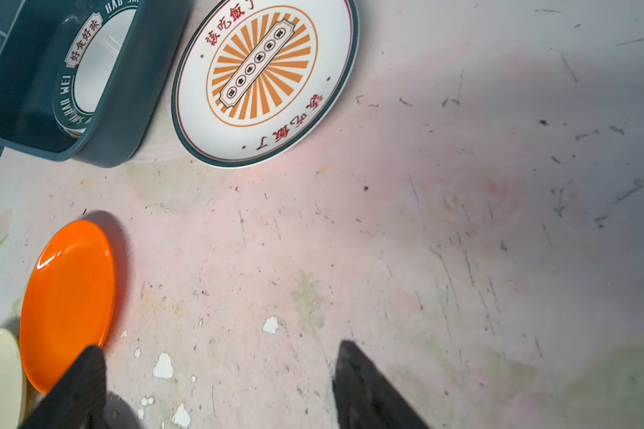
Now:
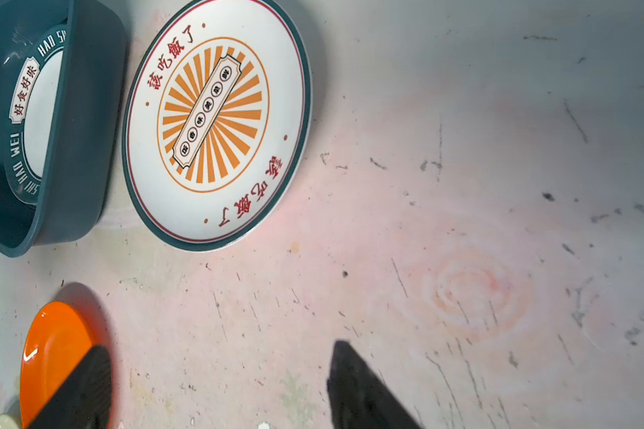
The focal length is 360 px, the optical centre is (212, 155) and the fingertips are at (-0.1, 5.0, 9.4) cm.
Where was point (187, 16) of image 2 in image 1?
out of view
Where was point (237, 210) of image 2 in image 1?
[275, 137]
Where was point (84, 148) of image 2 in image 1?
[137, 87]
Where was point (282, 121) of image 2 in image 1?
[327, 67]
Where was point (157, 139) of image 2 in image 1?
[206, 84]
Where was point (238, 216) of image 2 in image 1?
[276, 141]
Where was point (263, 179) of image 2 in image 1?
[303, 112]
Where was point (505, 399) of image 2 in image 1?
[493, 277]
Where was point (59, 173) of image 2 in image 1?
[114, 99]
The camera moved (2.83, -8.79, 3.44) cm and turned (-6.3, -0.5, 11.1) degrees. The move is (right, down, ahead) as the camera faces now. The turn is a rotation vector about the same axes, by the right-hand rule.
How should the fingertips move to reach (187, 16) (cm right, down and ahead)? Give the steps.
Match in image 1: out of view, so can't triangulate
Depth ≈ 29.6 cm
Right of the camera ≈ -2.0 cm
Down from the camera ≈ -10.7 cm
From the fingertips = (right, down, depth) − fingertips = (-2.0, -10.7, 29.6) − (-0.1, 5.0, 9.4) = (-1.9, -15.7, 20.2) cm
Is that point where the fingertips would close? no
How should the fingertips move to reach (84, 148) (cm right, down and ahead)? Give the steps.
Match in image 1: (137, 87)
Lens distortion: small
Without the rotation = (137, 87) rotated by (6.3, 0.5, -11.1) degrees = (123, 61)
Parallax in y = 61 − 148 = -87 px
Pixels from centre = 61 − 155 = -94 px
Depth = (focal length × move down − pixels from centre × move ahead) ÷ parallax = (360 × (-8.79) − (-94) × 3.44) ÷ (-87) = (-3164.4 − (-323.36)) ÷ (-87) = -2841.04 ÷ (-87) = 32.7 cm
Right of the camera = (x − centre x) × depth ÷ focal length = (84 − 212) × 32.7 ÷ 360 = -11.6 cm
Down from the camera = (y − centre y) × depth ÷ focal length = (148 − 155) × 32.7 ÷ 360 = -0.6 cm
From the fingertips = (right, down, depth) − fingertips = (-11.6, -0.6, 32.7) − (-0.1, 5.0, 9.4) = (-11.5, -5.6, 23.3) cm
Is that point where the fingertips would close? no
